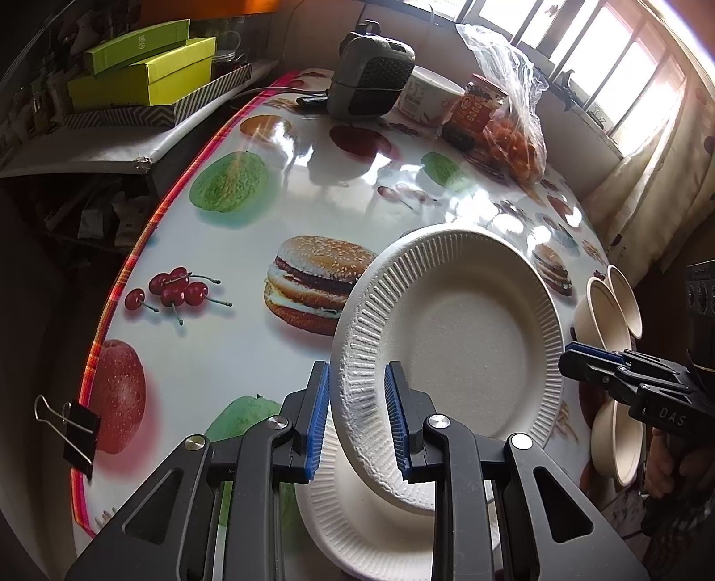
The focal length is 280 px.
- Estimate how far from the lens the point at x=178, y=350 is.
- about 15.0 cm
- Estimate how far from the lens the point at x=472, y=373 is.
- about 14.9 cm
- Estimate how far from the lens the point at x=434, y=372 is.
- about 14.3 cm
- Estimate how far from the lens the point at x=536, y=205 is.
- about 39.0 cm
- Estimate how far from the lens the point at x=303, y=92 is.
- about 34.1 cm
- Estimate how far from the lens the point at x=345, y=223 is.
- about 23.3 cm
